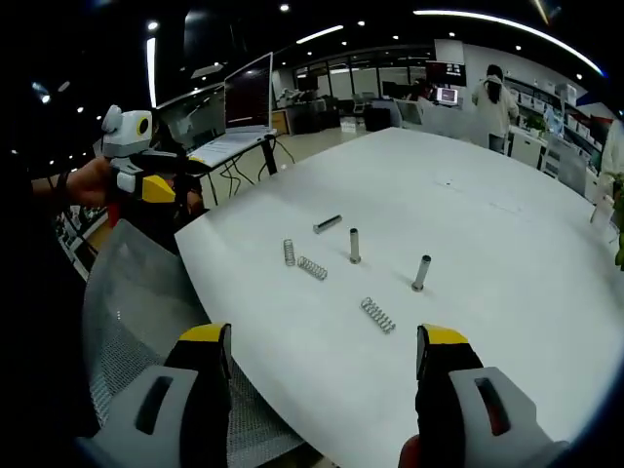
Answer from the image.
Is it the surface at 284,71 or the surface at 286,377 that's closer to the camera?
the surface at 286,377
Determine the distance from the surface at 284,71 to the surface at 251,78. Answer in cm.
583.2 centimetres
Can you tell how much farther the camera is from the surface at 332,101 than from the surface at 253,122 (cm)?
396.7 centimetres
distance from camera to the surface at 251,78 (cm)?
46.8 centimetres
